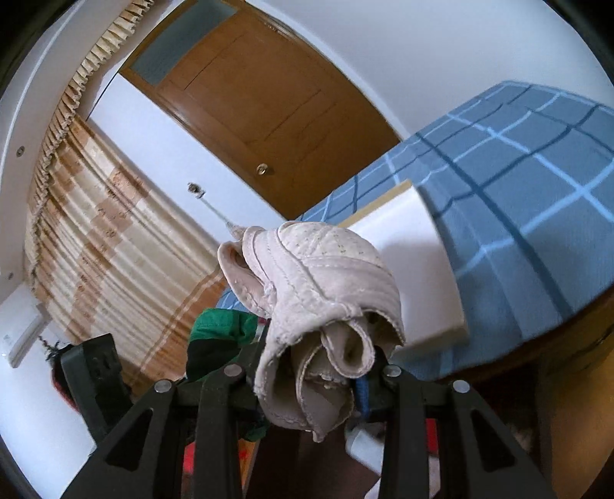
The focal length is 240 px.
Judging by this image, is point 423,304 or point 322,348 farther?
point 423,304

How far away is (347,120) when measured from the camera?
3.941 ft

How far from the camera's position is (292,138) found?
4.130ft

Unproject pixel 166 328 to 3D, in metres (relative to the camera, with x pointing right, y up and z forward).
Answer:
(-1.183, -0.533, 1.663)

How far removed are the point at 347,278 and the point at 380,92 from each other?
1422 millimetres

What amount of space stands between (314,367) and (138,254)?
180.7cm

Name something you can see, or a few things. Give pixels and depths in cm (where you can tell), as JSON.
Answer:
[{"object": "striped curtain", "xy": [100, 238]}, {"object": "beige underwear", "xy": [319, 284], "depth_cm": 9.3}]

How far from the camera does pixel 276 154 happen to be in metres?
1.306

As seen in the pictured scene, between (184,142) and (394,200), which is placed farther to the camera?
(184,142)

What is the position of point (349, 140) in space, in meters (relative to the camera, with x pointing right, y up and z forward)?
(0.238, 0.739, 1.265)

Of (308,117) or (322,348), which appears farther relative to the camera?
(308,117)

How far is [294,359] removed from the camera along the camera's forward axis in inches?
3.55

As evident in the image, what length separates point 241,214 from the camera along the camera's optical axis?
4.848 ft

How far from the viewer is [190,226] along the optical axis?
1.428 metres

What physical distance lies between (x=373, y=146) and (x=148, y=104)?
152.9 cm

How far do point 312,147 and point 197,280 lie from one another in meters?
1.150

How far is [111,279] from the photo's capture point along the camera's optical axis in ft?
4.719

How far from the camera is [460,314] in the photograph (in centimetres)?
16.0
